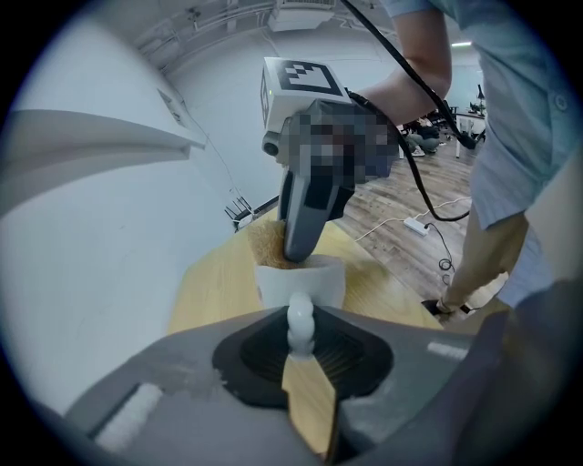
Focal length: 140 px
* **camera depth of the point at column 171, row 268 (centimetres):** 46
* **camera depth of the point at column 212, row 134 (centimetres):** 151
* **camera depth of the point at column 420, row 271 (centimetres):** 60
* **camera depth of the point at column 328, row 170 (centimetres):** 9
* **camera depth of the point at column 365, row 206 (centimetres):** 118
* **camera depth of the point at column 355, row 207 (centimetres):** 123
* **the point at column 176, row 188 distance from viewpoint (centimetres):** 74
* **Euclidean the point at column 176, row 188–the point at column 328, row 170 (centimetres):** 109
